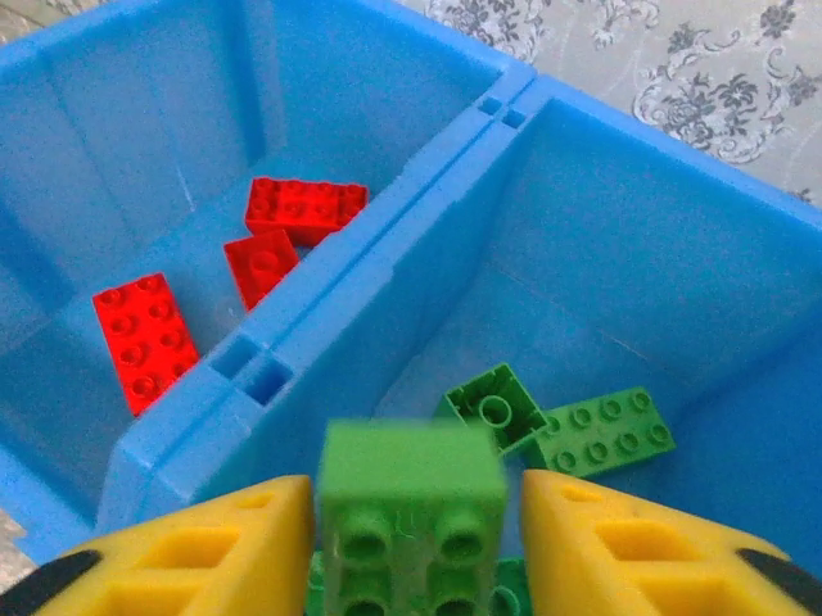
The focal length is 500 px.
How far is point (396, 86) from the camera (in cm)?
23.7
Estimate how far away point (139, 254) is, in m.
0.262
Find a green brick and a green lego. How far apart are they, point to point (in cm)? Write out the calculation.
Green brick: at (606, 433), depth ≈ 22.3 cm
Green lego: at (412, 493), depth ≈ 7.7 cm
Gap across the image ≈ 9.1 cm
Depth gap = 22.3 - 7.7 = 14.6 cm
Straight-line distance = sqrt(gap across the image^2 + depth gap^2) = sqrt(9.1^2 + 14.6^2) = 17.2 cm
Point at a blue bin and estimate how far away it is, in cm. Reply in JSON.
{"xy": [144, 109], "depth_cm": 22.3}
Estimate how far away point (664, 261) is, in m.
0.218
